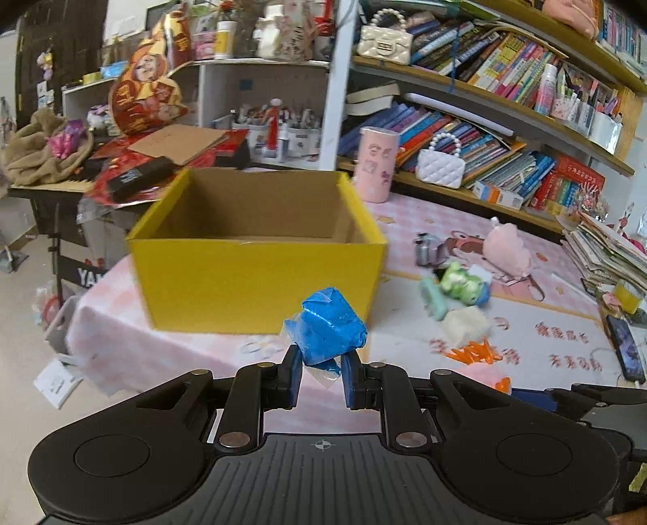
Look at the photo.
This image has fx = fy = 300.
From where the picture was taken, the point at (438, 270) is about 17.9 in away.
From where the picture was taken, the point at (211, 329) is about 12.0 in away.
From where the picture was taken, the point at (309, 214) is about 18.7 in away.
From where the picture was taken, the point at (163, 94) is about 25.9 in away.
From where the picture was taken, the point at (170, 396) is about 3.0 in away.
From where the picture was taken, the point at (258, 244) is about 9.9 in away.
